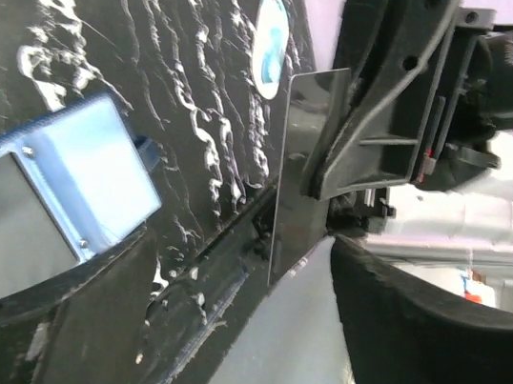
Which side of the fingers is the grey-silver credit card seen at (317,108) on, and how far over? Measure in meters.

Right by 0.030 m.

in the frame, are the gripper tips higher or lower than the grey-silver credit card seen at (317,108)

Lower.

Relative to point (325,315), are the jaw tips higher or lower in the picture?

Higher.

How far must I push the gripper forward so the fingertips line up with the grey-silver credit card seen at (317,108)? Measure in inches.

1.7 in.

